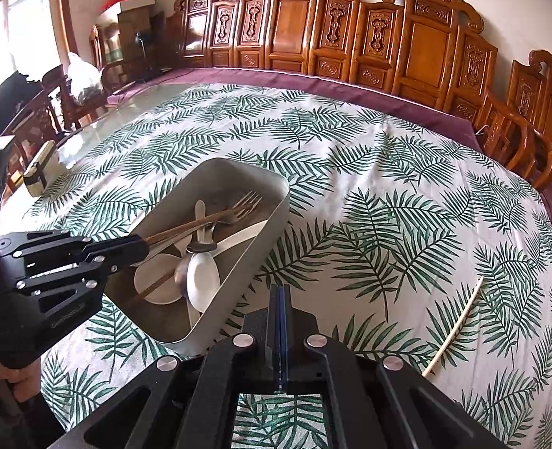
Find the distance between the surface at [315, 194] and the camera. 0.32m
camera to the surface at [443, 381] distance pls 0.16m
What's the camera depth reading for the surface at [330, 311]? 0.22m
From this vantage point, how far off is the surface at [144, 273]? 0.21m
Tell me how far into the scene the surface at [286, 81] sits, measured from the camera. 0.99m
